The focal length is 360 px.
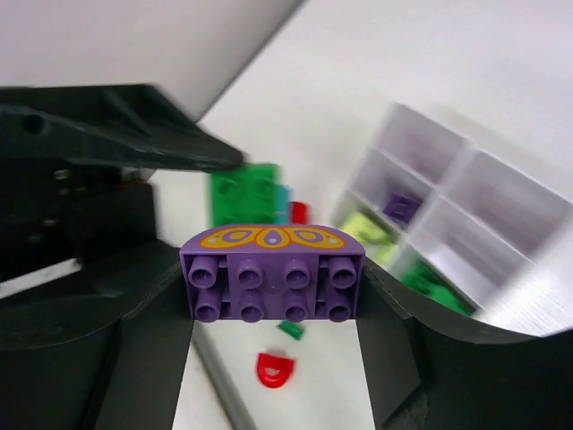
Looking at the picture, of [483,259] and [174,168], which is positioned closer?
[174,168]

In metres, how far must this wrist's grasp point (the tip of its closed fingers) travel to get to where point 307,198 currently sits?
0.399

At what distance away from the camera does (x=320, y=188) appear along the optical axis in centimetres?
53.7

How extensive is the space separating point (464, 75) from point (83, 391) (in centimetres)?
55.2

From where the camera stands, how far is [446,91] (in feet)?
1.597

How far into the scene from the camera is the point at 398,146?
412 mm

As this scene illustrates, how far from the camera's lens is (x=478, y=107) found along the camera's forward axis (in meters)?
0.456

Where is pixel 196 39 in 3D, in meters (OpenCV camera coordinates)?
(-0.190, -0.369, 0.729)

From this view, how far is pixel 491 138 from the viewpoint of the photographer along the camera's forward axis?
0.434m

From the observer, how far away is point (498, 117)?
438 millimetres

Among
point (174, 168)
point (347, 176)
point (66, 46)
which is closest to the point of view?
point (174, 168)

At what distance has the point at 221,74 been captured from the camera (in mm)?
808

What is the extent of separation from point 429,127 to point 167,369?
0.333m

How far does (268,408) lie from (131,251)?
34.1 cm

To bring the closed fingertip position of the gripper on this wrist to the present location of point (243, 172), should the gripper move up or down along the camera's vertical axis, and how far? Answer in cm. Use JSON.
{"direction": "up", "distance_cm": 4.0}

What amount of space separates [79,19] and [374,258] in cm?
63.0

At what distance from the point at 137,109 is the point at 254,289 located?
11.2 cm

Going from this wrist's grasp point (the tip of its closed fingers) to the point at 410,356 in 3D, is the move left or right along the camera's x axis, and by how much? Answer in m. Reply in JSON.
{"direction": "right", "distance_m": 0.032}

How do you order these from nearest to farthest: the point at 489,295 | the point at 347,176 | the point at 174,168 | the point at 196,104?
1. the point at 174,168
2. the point at 489,295
3. the point at 347,176
4. the point at 196,104

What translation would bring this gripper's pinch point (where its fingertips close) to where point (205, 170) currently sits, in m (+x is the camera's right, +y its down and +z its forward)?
(-0.031, -0.040, 0.007)

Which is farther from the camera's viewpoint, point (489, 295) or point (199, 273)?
point (489, 295)

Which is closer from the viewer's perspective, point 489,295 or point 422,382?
point 422,382

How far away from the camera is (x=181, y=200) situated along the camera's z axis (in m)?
0.695

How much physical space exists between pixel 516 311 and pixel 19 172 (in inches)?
16.75

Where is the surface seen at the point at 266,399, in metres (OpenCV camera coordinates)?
(-0.029, 0.239, 0.461)

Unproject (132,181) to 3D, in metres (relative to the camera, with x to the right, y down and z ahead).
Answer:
(-0.092, -0.021, 0.208)

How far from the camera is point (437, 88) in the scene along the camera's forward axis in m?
0.496
